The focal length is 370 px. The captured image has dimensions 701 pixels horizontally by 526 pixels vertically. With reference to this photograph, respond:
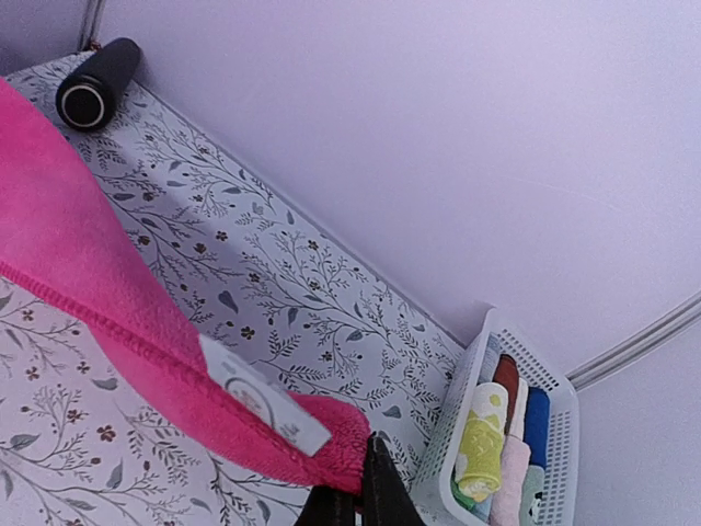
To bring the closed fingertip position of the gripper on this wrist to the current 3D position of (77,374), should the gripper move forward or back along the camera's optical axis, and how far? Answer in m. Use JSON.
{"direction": "forward", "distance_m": 0.187}

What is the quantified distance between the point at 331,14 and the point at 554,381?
0.68 meters

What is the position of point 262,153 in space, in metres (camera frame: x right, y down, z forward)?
(-0.147, -0.174, 0.581)

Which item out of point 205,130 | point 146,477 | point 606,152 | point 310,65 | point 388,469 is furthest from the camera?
point 205,130

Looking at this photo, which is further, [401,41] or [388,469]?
[401,41]

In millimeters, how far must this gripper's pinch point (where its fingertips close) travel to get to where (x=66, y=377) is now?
332

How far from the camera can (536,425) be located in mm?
511

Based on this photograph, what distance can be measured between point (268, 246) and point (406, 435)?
32.3 cm

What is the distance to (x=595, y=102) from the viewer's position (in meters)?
0.37

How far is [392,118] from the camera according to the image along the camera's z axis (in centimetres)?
48.1

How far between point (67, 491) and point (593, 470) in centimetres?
68.5

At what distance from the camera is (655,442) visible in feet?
1.24

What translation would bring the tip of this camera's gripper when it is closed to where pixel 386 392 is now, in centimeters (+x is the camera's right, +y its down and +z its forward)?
(4.4, 12.6, 38.9)

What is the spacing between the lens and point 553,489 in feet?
1.41

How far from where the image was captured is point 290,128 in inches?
21.22

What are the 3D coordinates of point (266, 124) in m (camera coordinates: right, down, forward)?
(-0.134, -0.213, 0.548)

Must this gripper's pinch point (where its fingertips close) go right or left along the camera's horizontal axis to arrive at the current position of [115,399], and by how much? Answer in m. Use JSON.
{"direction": "left", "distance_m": 0.228}

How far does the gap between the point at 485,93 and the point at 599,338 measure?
0.46 metres

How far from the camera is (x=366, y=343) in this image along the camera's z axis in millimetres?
514

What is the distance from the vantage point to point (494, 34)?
373 mm

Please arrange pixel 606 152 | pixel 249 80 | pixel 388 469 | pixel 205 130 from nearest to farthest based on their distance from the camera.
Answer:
pixel 388 469 → pixel 606 152 → pixel 249 80 → pixel 205 130

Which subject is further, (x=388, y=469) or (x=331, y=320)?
(x=331, y=320)

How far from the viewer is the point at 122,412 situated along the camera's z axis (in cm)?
28.8

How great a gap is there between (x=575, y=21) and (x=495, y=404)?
465mm

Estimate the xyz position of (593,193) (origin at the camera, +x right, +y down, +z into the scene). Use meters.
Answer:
(0.330, -0.092, 0.433)

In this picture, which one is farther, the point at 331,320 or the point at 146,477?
the point at 331,320

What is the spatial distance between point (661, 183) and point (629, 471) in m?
0.42
